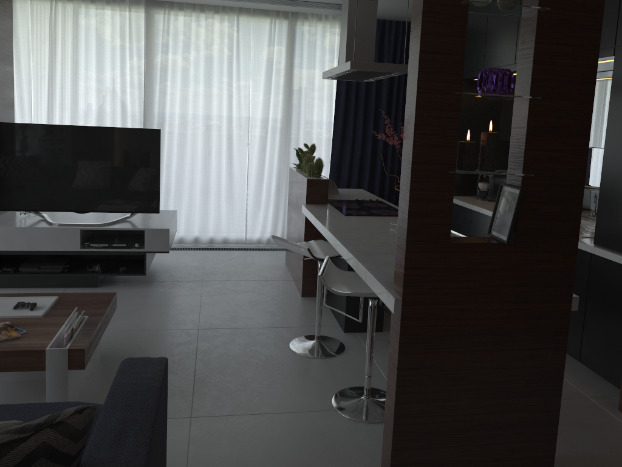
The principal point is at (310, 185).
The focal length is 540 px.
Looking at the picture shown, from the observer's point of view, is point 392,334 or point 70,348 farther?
point 70,348

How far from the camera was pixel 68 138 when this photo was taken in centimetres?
429

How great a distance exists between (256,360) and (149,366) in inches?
51.2

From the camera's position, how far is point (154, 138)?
4.40 metres

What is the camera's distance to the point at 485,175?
16.3 ft

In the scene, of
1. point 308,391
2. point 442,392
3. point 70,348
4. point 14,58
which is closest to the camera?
point 442,392

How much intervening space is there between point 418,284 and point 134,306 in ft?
8.57

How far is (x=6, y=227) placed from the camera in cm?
409

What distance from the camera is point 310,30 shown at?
5.80 m

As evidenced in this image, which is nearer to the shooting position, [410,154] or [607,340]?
[410,154]

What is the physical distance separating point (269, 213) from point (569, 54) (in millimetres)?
4303

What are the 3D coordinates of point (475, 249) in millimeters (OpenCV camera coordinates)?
(635, 245, 2075)

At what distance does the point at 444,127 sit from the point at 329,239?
1.39m

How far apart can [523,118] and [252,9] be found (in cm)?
423

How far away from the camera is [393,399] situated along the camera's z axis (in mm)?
2109

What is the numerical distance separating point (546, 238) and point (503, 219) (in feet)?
0.59

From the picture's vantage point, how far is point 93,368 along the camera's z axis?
2973mm

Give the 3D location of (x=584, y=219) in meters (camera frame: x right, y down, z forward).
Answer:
(2.09, 0.26, 4.11)

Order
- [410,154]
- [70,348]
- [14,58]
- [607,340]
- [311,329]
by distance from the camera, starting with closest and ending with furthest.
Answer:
[410,154] < [70,348] < [607,340] < [311,329] < [14,58]

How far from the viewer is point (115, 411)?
1633 mm

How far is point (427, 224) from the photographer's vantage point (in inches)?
79.8

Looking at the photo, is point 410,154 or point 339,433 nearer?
point 410,154

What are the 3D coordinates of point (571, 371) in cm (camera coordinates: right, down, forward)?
(156, 112, 322)
